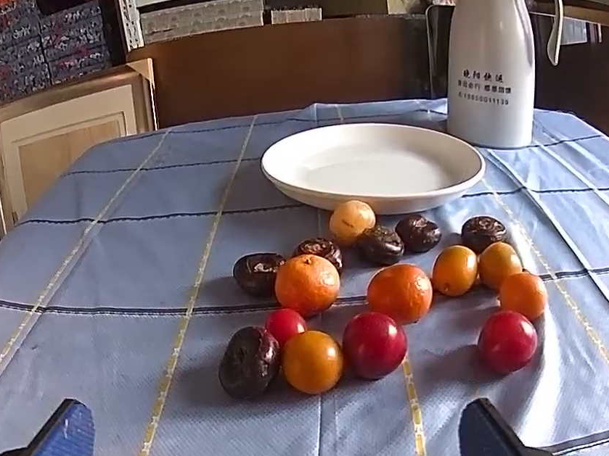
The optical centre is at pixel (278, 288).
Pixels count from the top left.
[request] Determine the 3D coordinates of the white thermos jug in the camera frame, defined as x right, y down, z forward, and express them in mm.
[reply] (307, -329, 513)
